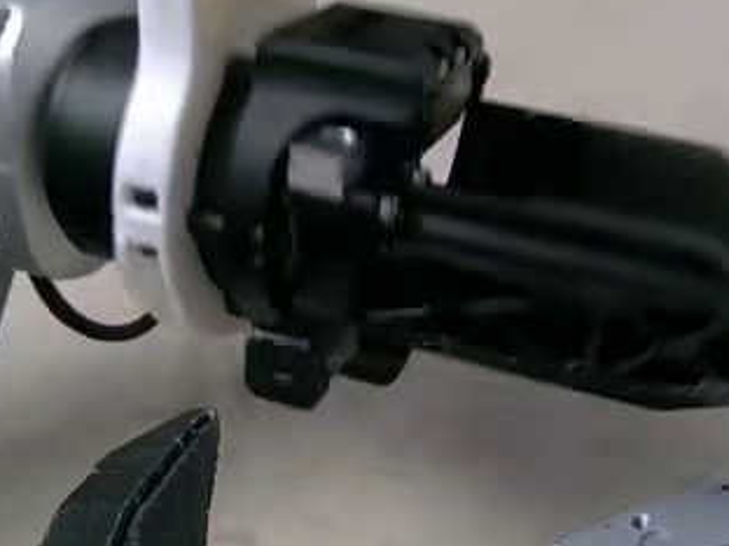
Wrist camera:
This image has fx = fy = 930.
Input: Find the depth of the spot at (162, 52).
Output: 14.5 centimeters, roughly.
